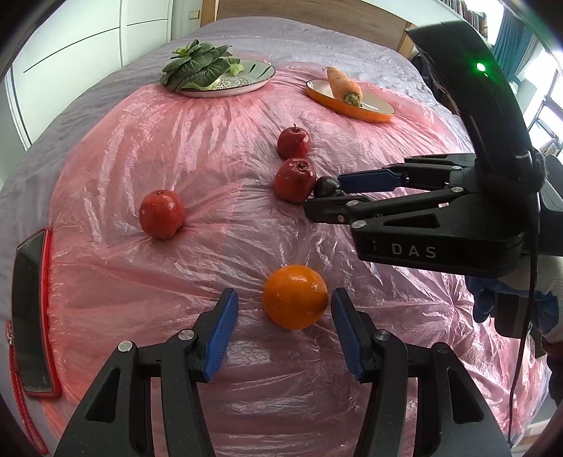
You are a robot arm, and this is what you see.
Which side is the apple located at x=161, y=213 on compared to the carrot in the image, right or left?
left
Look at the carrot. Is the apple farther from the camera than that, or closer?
closer
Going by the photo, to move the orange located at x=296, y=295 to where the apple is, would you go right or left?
left
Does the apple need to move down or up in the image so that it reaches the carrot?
up
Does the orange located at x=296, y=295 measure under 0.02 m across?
no
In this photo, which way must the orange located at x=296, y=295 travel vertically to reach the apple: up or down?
up
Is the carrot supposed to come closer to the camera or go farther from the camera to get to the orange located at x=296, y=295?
closer
